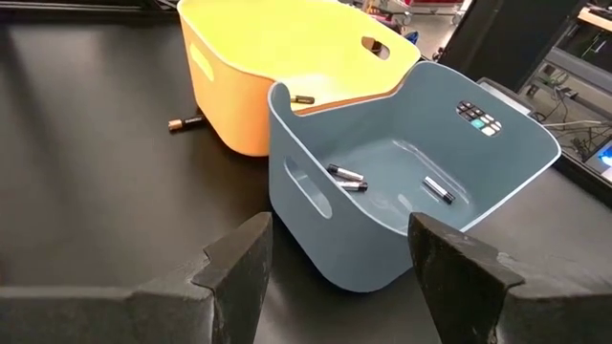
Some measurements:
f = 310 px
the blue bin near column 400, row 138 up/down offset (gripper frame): 5 centimetres down
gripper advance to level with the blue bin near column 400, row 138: 33 centimetres
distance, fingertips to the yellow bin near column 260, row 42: 42 centimetres
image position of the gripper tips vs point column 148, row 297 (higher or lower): higher
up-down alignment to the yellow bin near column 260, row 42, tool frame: 8 centimetres up
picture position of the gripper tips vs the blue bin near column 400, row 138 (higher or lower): lower
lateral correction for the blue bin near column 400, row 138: right
